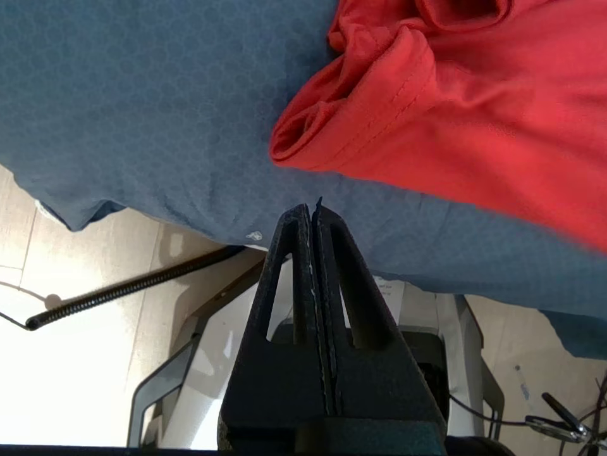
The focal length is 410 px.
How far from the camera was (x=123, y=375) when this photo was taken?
749 mm

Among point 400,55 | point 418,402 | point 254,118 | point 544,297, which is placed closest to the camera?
point 418,402

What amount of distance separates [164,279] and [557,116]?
681mm

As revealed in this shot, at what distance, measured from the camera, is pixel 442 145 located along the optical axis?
0.207 meters

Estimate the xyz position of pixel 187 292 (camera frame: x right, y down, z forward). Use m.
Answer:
(-0.224, 0.125, 0.771)

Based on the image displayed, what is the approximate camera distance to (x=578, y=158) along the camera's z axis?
226mm

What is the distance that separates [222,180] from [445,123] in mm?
114

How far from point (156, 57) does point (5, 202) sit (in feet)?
2.129

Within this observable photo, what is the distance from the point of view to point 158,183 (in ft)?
0.731

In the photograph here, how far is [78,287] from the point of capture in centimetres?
71.0

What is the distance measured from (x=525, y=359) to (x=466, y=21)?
1049 mm

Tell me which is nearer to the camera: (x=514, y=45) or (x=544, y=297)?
(x=514, y=45)

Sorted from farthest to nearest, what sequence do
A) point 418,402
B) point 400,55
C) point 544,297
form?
point 544,297 > point 400,55 > point 418,402

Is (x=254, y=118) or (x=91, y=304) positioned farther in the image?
(x=91, y=304)

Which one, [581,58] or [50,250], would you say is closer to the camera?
[581,58]

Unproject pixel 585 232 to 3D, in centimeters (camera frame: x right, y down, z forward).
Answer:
(17.1, 0.3, 26.1)

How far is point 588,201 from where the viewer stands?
9.57 inches

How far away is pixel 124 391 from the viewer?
2.475ft

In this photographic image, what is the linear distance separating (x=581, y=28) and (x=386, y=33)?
12.2cm

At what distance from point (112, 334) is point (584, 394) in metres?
1.169

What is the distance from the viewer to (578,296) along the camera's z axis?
0.326 m

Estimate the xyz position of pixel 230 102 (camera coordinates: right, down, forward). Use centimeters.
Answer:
(-3.5, -5.8, 19.1)

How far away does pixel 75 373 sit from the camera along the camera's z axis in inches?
28.33
